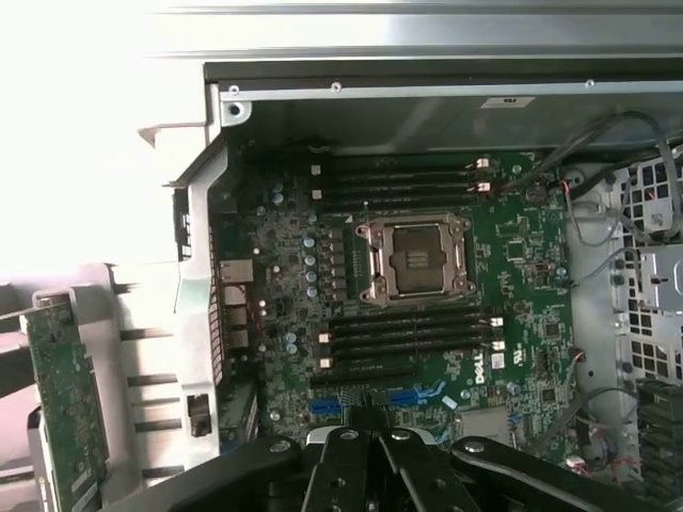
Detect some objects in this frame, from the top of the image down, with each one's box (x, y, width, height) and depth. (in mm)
- green computer motherboard: [212, 154, 362, 294], 361 mm
- green circuit board card: [26, 303, 82, 208], 292 mm

